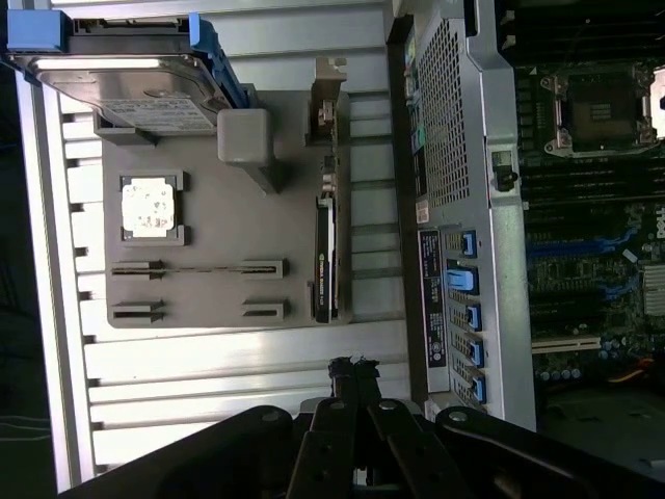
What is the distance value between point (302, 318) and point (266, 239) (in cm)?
7.7

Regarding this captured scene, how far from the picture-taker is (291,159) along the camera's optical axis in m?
0.36

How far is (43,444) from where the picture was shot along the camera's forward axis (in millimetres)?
1226

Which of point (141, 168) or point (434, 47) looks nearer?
point (434, 47)

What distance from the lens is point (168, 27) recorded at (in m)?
0.21

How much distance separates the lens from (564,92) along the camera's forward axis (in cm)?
34.6

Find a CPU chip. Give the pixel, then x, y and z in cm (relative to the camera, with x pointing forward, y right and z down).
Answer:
[152, 206], at (34.5, -15.2, -4.1)

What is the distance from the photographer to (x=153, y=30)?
210 mm

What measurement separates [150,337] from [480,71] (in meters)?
0.34

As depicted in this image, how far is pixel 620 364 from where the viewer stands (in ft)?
1.14

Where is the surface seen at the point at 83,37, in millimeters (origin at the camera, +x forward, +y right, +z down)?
(210, -129, -113)

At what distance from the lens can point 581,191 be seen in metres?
0.35

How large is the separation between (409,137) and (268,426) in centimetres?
30.0

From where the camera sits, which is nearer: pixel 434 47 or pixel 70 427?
pixel 434 47

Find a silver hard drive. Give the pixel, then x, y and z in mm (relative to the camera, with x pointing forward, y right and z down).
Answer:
(136, 87), at (243, -117, -100)

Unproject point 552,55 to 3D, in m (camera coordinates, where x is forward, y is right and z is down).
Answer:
(0.345, 0.188, -0.170)

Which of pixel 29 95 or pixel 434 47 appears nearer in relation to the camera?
pixel 434 47

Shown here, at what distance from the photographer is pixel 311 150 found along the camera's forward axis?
360 millimetres

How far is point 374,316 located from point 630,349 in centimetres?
22.6

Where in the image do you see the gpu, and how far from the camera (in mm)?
(327, 255), 291 mm
